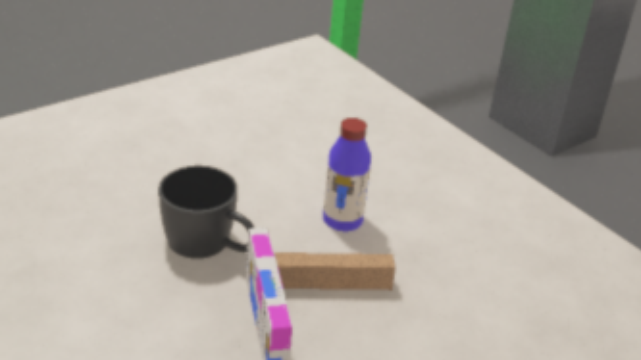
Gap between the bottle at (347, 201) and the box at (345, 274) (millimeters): 76 millimeters
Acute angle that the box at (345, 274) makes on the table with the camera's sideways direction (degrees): 4°
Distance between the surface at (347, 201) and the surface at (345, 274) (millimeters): 100 millimeters
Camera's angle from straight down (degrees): 54°
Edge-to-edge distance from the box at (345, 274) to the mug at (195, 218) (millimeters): 21 millimeters
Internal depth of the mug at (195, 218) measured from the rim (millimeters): 68 millimeters
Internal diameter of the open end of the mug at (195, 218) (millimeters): 80 millimeters
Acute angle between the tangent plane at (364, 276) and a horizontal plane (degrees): 87°
